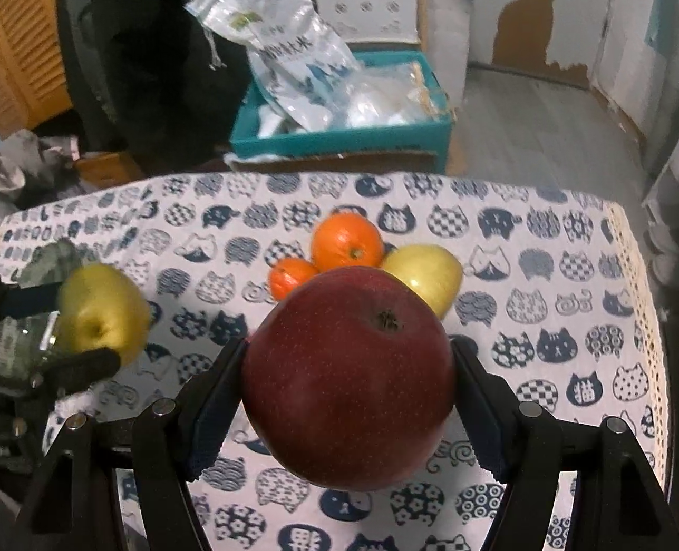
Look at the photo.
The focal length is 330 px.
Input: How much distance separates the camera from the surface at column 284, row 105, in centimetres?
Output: Estimated at 49.1 centimeters.
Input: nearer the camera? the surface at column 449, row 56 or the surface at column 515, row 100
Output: The surface at column 449, row 56 is nearer the lens.
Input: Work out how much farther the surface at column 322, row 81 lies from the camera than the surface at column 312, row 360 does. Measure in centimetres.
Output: About 39.7 centimeters further away.
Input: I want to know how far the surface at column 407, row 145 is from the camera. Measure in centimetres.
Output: Roughly 46.3 centimeters.
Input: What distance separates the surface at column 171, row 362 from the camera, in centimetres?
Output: Estimated at 27.8 centimeters.
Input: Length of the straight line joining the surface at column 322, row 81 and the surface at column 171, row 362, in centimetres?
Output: roughly 47.3 centimeters
